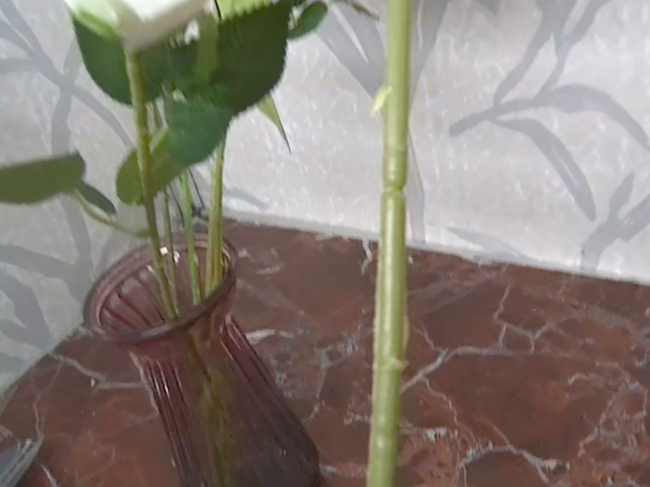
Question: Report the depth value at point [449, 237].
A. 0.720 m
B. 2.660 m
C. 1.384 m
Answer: A

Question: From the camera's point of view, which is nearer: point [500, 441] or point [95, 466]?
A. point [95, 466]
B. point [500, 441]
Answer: B

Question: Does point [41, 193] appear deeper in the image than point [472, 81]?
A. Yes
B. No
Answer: B

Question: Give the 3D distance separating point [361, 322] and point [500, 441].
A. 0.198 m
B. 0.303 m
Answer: A

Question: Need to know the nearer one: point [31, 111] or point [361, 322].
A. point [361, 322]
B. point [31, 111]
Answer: A

